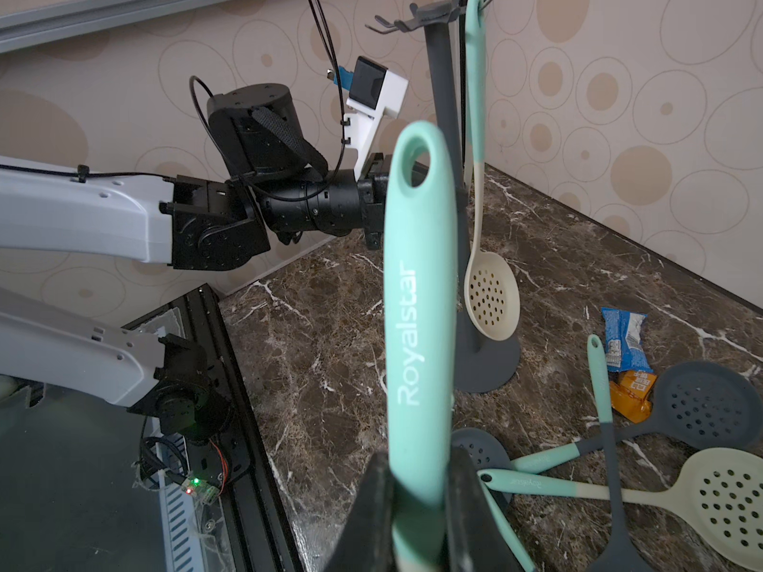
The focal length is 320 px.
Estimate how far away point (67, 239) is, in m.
0.245
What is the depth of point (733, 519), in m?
0.338
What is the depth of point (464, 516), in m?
0.067
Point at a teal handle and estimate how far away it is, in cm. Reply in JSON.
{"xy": [419, 219], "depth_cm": 7.9}
